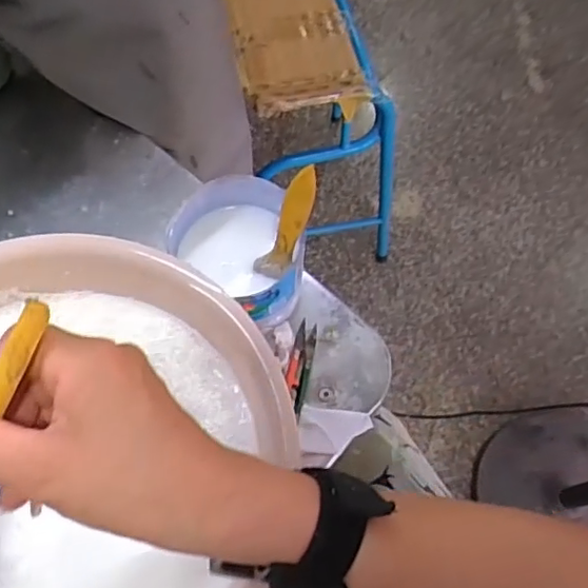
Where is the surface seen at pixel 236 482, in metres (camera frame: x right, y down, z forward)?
(-0.023, 0.077, 0.256)

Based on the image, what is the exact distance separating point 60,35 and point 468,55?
138.5 cm

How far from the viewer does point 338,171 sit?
1502 mm

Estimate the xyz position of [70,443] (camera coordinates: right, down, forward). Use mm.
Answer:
(-86, 57, 241)

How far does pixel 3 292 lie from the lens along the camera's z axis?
454 millimetres

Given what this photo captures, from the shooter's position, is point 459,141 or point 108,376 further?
point 459,141

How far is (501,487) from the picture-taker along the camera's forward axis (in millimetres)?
1157

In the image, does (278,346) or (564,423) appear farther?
(564,423)

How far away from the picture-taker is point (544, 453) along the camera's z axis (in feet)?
3.783

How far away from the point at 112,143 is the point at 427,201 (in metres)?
0.981

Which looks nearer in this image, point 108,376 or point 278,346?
point 108,376

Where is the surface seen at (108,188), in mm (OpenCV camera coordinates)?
(-179, -102, 604)

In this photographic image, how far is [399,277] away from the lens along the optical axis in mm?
1373

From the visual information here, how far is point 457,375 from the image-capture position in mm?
1284

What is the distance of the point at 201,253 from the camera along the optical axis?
511 mm

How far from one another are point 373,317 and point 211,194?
88.9 centimetres

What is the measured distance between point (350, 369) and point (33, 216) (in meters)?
0.327

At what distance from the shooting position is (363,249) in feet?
4.571

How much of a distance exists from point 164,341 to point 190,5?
309 mm

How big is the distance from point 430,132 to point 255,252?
3.870 ft

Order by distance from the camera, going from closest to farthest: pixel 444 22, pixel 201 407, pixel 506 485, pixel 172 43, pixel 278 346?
pixel 201 407, pixel 278 346, pixel 172 43, pixel 506 485, pixel 444 22

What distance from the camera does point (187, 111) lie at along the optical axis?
2.121ft

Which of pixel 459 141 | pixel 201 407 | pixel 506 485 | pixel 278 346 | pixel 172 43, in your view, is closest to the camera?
pixel 201 407
